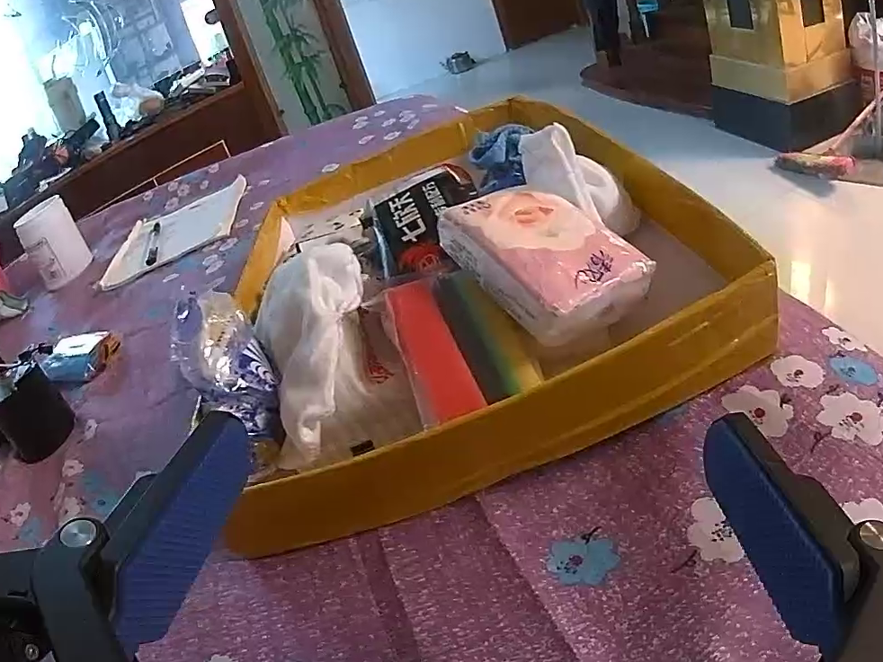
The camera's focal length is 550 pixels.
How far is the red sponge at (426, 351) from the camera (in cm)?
21.2
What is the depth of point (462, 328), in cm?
21.5
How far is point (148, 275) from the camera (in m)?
0.515
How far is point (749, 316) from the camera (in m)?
0.175
